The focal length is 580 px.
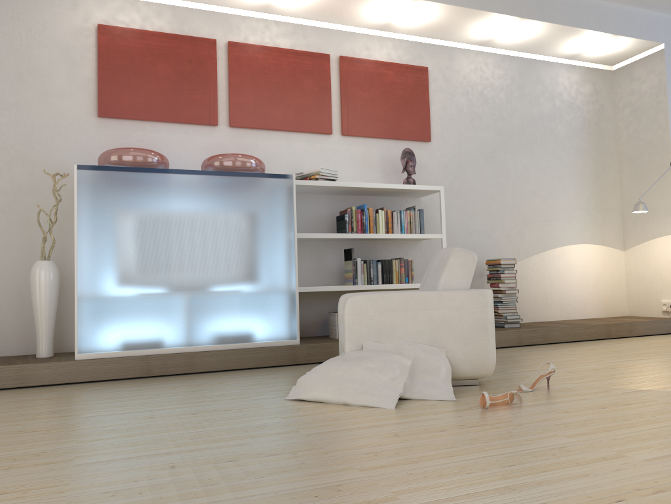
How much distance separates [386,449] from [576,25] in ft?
17.9

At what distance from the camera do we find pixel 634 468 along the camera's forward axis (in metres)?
1.89

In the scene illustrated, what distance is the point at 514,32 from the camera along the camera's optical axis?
6124mm

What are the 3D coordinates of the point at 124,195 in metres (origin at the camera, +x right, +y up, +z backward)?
(-1.56, 0.41, -4.29)

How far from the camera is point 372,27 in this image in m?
5.90

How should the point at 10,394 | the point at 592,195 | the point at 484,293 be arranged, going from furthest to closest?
the point at 592,195 > the point at 10,394 > the point at 484,293

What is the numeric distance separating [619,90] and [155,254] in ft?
19.3

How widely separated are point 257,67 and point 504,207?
3032 mm

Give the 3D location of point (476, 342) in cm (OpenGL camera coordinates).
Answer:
(83, -53, -341)

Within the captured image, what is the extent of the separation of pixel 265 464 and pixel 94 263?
268 cm

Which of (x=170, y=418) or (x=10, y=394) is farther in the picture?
(x=10, y=394)

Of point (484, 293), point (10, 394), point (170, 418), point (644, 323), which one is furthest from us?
point (644, 323)

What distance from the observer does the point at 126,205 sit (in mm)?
4295

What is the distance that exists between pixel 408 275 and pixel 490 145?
196 centimetres

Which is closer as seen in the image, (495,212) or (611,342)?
(611,342)

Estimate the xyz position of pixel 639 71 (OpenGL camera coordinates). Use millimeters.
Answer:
(3572, 2115, -6834)

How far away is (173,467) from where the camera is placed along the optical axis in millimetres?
2058

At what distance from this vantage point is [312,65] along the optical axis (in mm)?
5633

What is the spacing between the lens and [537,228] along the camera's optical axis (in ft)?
21.6

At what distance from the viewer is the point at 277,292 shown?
4681 millimetres

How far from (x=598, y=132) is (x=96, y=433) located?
6539 mm

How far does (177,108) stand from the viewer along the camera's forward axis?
512 cm

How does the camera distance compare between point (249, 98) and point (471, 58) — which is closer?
point (249, 98)
